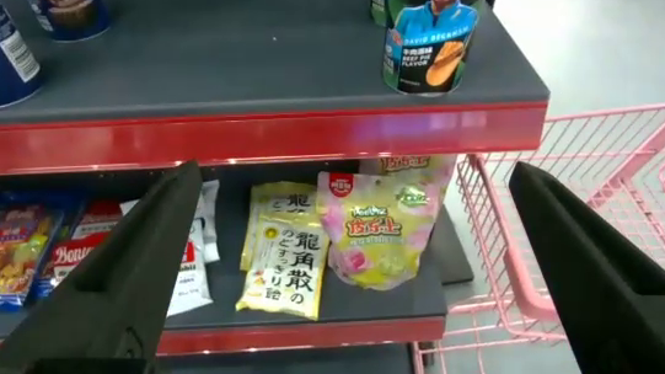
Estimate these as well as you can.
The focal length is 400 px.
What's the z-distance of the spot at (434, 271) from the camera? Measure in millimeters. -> 686 mm
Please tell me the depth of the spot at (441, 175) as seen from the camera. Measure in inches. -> 27.2 in
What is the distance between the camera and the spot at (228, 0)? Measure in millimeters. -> 473 mm
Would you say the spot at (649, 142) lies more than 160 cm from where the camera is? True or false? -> False
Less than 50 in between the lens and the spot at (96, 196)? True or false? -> True
